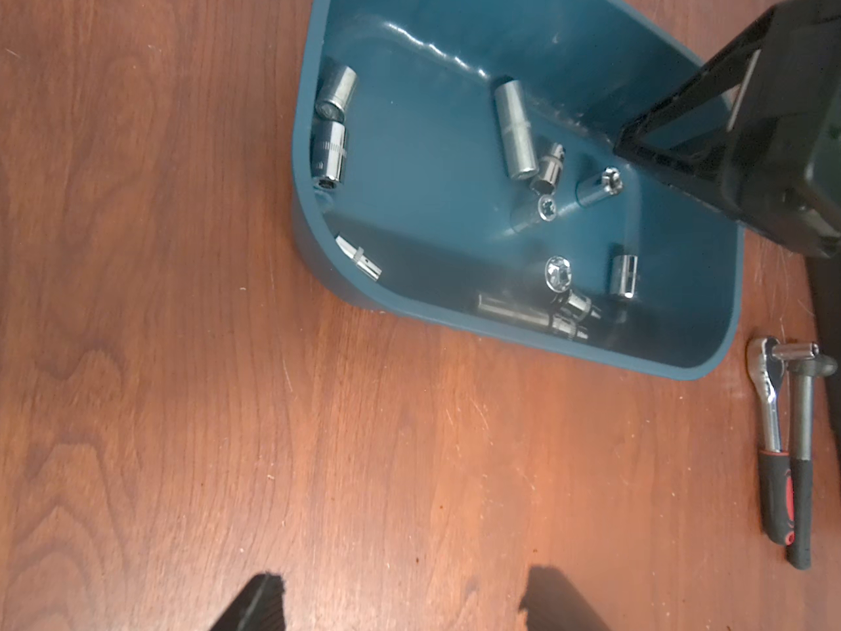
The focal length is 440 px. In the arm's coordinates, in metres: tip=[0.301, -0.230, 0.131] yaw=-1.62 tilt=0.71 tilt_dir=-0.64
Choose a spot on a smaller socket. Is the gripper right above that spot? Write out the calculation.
Smaller socket: pixel (329, 154)
Where the gripper would land: (297, 470)
Gap right in the image ≈ 0.008 m
Gap up in the image ≈ 0.138 m
Image right, in the arm's axes = (cos(yaw), sin(yaw)) = (cos(-1.62), sin(-1.62)) = (-0.049, -0.999)
Image up, in the arm's axes = (-sin(yaw), cos(yaw)) = (0.999, -0.049)
Move = gap right · image right + gap up · image up = 0.008 · (-0.049, -0.999) + 0.138 · (0.999, -0.049) = (0.137, -0.015) m
Goal = tip + move = (0.301, -0.230) + (0.137, -0.015) = (0.438, -0.245) m
Distance to move = √(0.137² + (-0.015)²) = 0.138 m
Lined up (within 0.02 m)? 0.138 ≥ 0.02, so no
